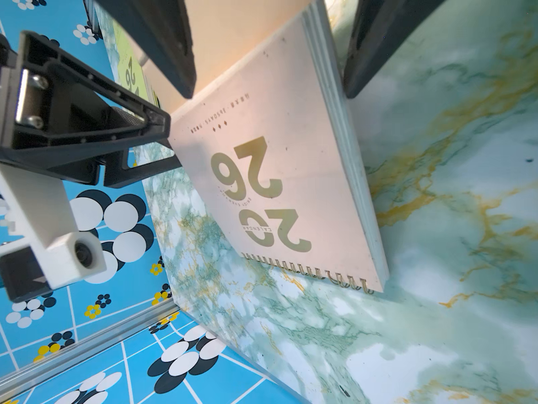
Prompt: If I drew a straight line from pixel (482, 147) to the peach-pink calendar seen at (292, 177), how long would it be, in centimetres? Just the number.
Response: 8.8

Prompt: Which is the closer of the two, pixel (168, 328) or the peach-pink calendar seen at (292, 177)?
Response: peach-pink calendar seen at (292, 177)

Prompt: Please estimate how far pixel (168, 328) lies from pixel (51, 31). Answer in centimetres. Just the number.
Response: 74.7

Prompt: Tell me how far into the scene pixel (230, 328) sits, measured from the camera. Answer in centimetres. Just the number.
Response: 34.9

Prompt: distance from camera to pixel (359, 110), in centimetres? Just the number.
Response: 13.6

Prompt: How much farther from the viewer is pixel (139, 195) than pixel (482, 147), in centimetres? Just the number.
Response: 56.6

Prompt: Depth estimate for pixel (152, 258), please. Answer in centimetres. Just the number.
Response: 66.7

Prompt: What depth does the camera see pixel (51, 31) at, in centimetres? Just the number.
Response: 58.6

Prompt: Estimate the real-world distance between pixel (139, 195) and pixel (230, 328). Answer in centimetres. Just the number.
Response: 48.8

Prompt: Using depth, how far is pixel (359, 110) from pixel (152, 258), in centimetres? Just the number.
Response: 69.6

